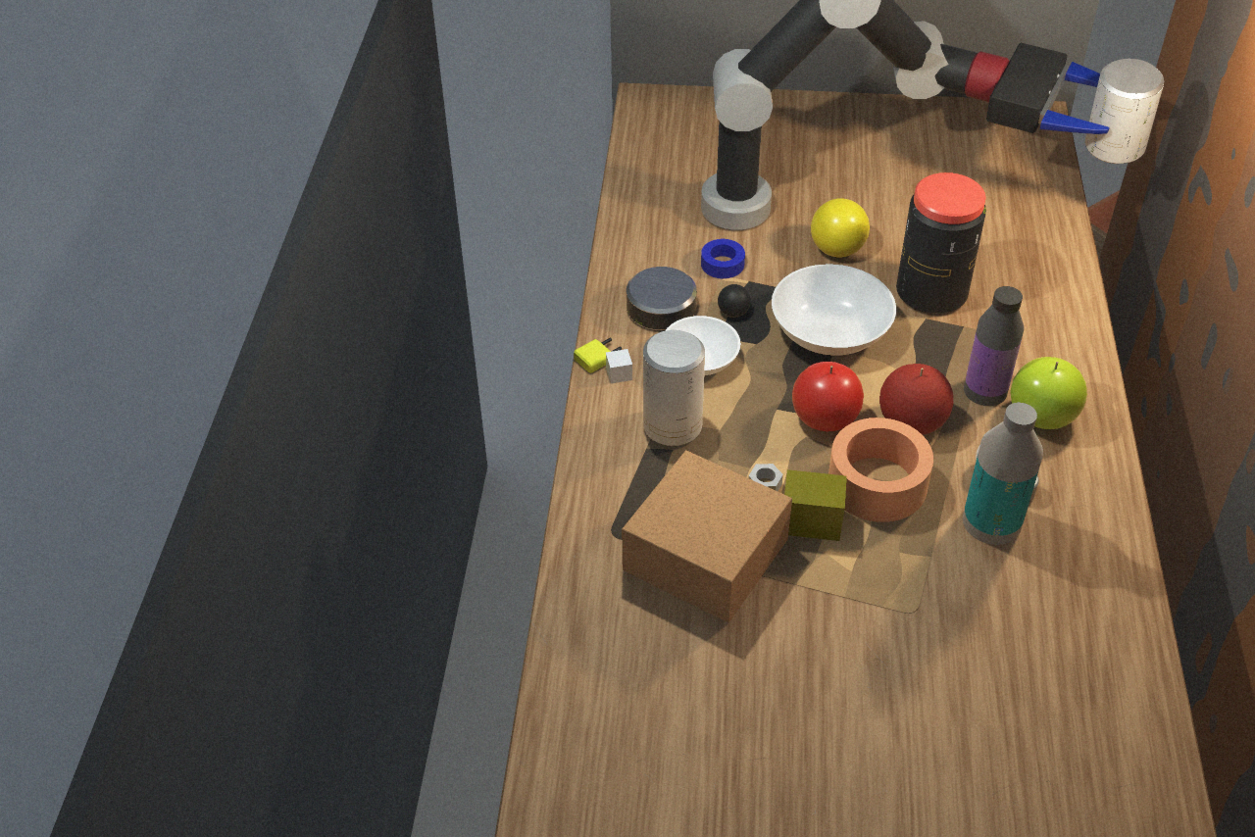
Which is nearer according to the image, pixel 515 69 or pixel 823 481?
pixel 823 481

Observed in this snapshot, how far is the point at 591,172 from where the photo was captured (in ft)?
11.188

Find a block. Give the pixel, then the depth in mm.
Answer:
[619,366], 1664 mm

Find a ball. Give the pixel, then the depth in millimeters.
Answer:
(733, 300), 1727 millimeters

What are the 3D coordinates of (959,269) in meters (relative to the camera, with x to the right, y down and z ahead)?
(0.389, -0.175, 1.703)

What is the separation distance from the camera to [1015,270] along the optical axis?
1.812 m

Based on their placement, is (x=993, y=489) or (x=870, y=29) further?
(x=870, y=29)

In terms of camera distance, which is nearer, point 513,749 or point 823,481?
point 513,749

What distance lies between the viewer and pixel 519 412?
9.438 feet

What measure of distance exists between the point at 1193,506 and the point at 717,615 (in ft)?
2.226

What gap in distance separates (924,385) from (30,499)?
6.111 ft

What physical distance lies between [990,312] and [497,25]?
8.430 feet

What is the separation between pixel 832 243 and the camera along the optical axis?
1.789 m

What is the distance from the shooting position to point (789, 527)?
4.965ft

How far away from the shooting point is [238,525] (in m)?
1.363

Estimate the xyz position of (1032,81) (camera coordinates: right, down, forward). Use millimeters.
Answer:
(502, -417, 1798)

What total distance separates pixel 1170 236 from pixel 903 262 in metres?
0.431

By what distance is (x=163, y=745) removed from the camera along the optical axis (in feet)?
3.957

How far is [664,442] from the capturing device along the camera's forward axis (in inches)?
63.15
